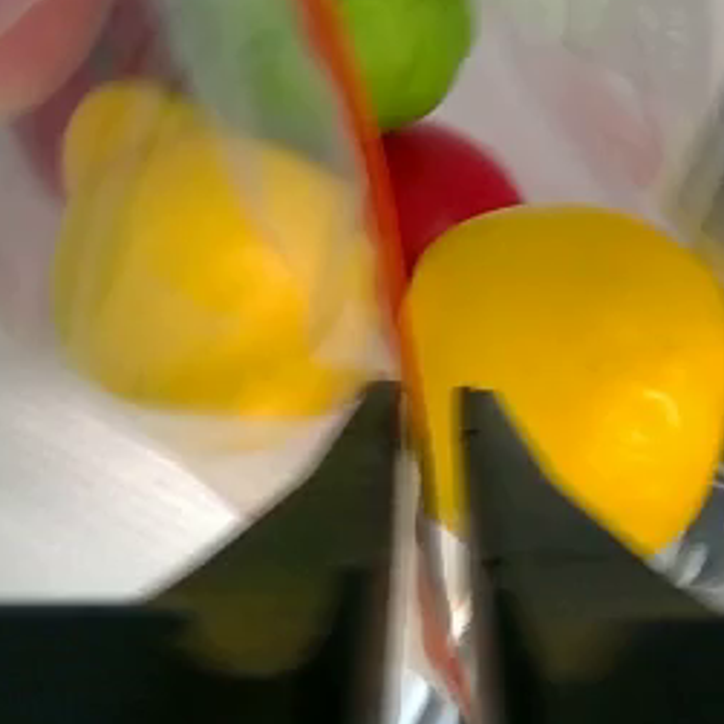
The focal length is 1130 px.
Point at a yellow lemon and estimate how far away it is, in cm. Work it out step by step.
Pixel: (212, 269)
Edge pixels: (205, 410), (228, 131)
Apparent size = √((228 − 205)² + (410 − 131)²) = 280 px
True size ≈ 5.8 cm
Distance = focal length × true size ÷ apparent size = 1130 × 5.8 ÷ 280 = 23.4 cm
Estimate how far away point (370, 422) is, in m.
0.124
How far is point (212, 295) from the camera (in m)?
0.226
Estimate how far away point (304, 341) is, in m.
0.234
